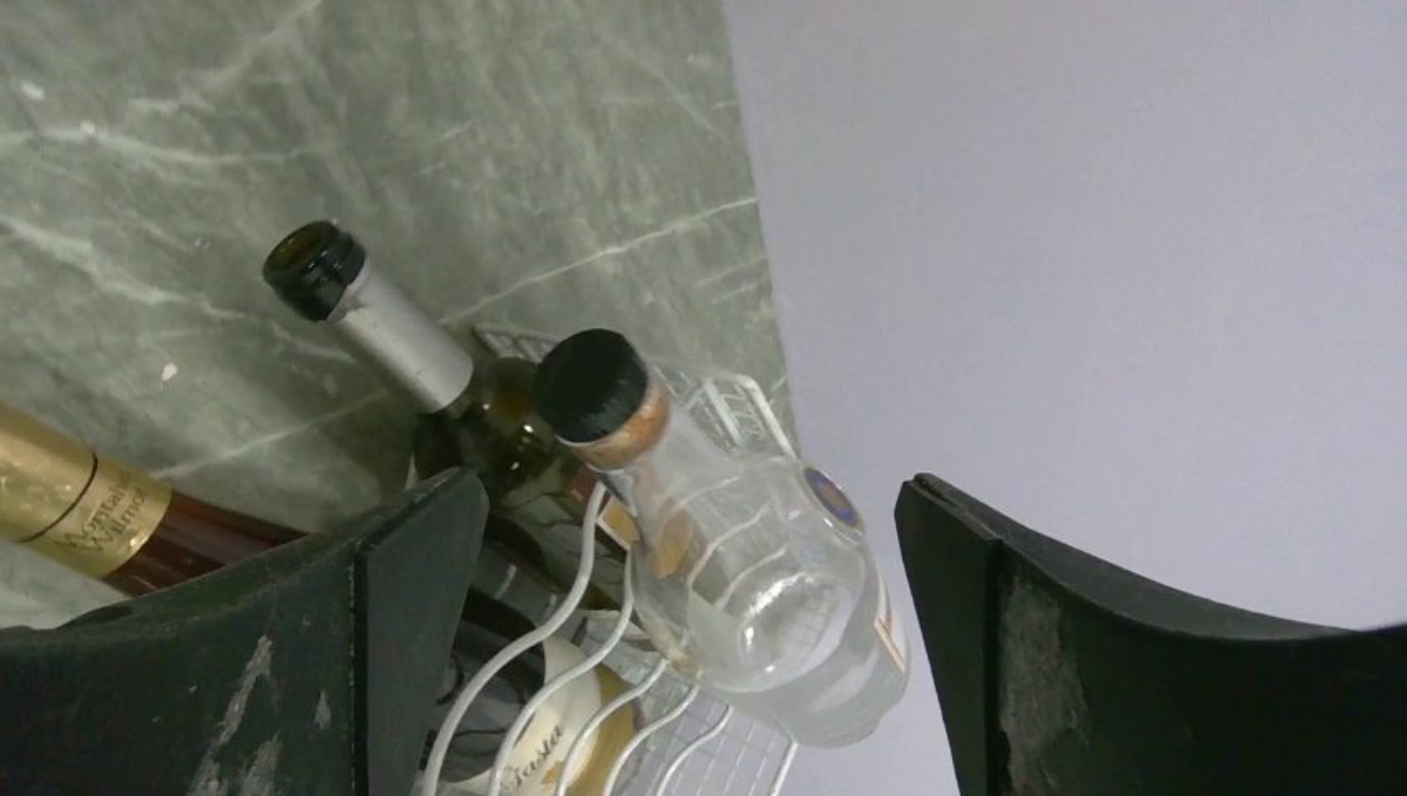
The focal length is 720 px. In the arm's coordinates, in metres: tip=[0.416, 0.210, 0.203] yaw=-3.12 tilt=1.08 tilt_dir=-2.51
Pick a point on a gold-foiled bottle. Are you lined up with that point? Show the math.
Gold-foiled bottle: pixel (67, 499)
Going straight down, the gripper lands at: (239, 348)
Gap right in the image ≈ -0.064 m
Gap up in the image ≈ -0.018 m
Image right, in the arm's axes = (cos(yaw), sin(yaw)) = (cos(-3.12), sin(-3.12)) = (-1.000, -0.022)
Image up, in the arm's axes = (-sin(yaw), cos(yaw)) = (0.022, -1.000)
Move = gap right · image right + gap up · image up = -0.064 · (-1.000, -0.022) + (-0.018) · (0.022, -1.000) = (0.064, 0.019) m
Target = tip + move = (0.416, 0.210) + (0.064, 0.019) = (0.480, 0.229) m
Length of the move = √(0.064² + 0.019²) = 0.067 m
Lined up (within 0.02 m)? 0.067 ≥ 0.02, so no
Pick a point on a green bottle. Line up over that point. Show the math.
Green bottle: pixel (390, 324)
Going straight down, the gripper lands at: (239, 348)
Gap right in the image ≈ 0.023 m
Gap up in the image ≈ 0.012 m
Image right, in the arm's axes = (cos(yaw), sin(yaw)) = (cos(-3.12), sin(-3.12)) = (-1.000, -0.022)
Image up, in the arm's axes = (-sin(yaw), cos(yaw)) = (0.022, -1.000)
Move = gap right · image right + gap up · image up = 0.023 · (-1.000, -0.022) + 0.012 · (0.022, -1.000) = (-0.023, -0.013) m
Target = tip + move = (0.416, 0.210) + (-0.023, -0.013) = (0.393, 0.197) m
Length of the move = √((-0.023)² + (-0.013)²) = 0.026 m
Lined up to begin with (within 0.02 m)? 0.026 ≥ 0.02, so no
